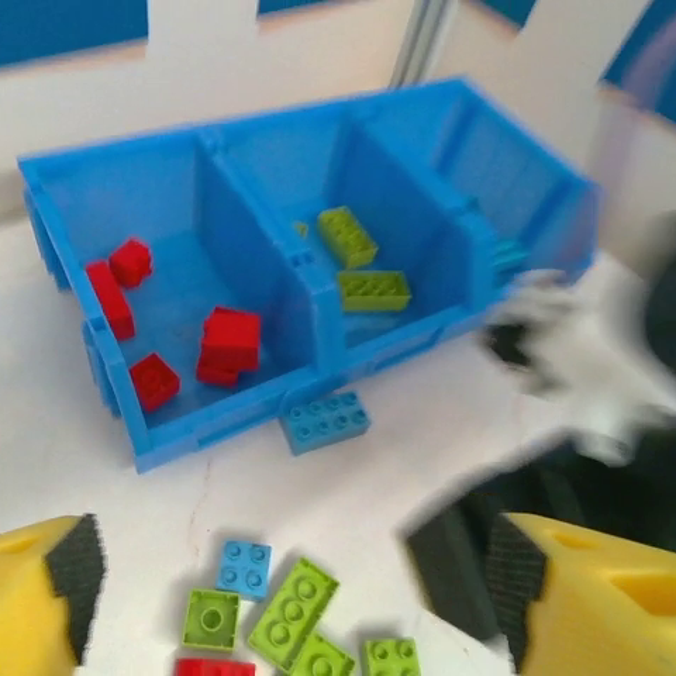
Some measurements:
If this photo were mirrored side-to-side, on which side of centre would the lime square brick located at column 213, row 611 be: left or right? Format: JSON
Answer:
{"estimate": "right"}
If you read the photo like a line of Hebrew text, does the lime square brick located at column 213, row 611 come after or before the middle? Format: JSON
Answer:
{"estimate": "after"}
Shifting the gripper to the camera's right: is that moving closer to the red rectangular plastic brick located at column 109, row 292? Format: JSON
Answer:
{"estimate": "no"}
If you walked around to the far side and faced the camera, would the lime-green lego located at column 288, row 623 be on your right or left relative to the red rectangular plastic brick located at column 109, row 292? Format: JSON
Answer:
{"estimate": "left"}
